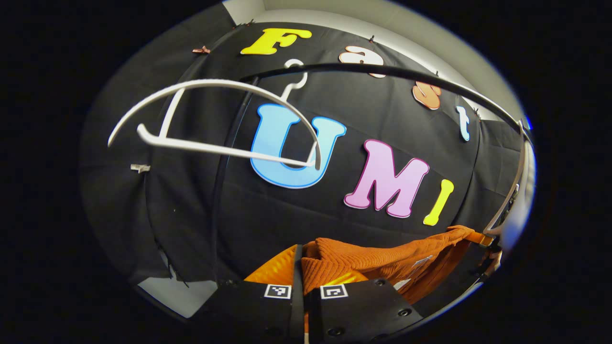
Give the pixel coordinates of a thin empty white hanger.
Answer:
(215, 119)

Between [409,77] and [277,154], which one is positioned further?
[277,154]

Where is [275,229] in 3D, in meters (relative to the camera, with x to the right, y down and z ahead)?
(-0.118, 0.239, 0.545)

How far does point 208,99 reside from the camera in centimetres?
48.4

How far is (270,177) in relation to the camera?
0.512 meters

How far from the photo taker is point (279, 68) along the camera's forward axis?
0.480 m

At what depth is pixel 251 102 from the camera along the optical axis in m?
0.501

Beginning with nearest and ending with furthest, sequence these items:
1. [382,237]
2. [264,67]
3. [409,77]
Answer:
1. [409,77]
2. [264,67]
3. [382,237]

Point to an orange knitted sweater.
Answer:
(382, 258)

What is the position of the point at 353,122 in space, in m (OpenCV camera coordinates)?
(0.177, -0.222, 0.523)

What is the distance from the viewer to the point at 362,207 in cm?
54.5

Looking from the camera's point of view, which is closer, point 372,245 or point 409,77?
point 409,77

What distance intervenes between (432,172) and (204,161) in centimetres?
102.0

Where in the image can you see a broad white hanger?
(514, 191)

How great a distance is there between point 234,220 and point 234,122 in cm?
45.9

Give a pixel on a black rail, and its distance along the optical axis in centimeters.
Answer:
[382,71], 13.0 centimeters

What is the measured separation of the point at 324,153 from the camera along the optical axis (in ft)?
1.707

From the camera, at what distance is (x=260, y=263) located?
565 mm

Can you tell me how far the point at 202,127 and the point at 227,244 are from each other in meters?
0.586

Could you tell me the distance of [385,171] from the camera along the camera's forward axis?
53.3 centimetres

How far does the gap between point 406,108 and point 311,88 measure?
0.429m
